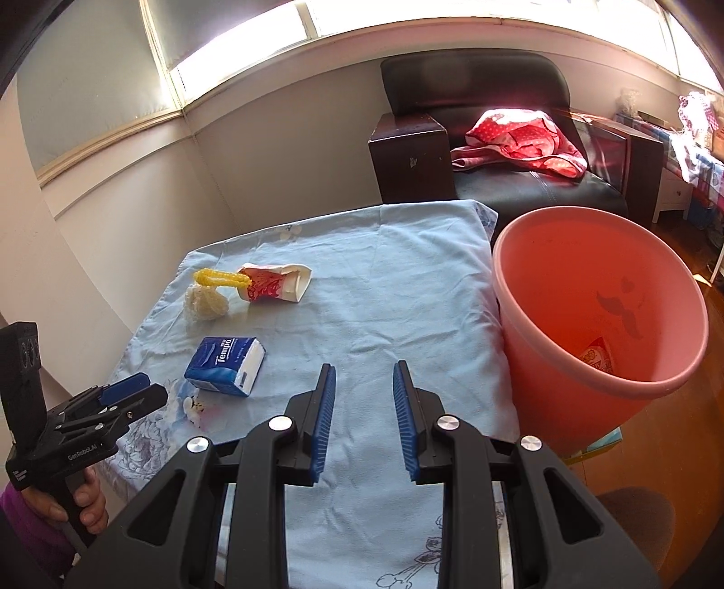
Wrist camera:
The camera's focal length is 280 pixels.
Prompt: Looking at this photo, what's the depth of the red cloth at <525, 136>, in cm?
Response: approx. 67.8 cm

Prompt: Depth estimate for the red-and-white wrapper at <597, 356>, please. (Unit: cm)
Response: approx. 25.9 cm

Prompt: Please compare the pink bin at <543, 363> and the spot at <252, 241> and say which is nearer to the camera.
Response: the pink bin at <543, 363>

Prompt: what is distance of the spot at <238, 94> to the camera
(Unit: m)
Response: approx. 0.958 m

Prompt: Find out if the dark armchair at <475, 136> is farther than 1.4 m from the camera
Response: no

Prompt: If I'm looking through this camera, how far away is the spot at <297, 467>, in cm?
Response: approx. 6.4 cm

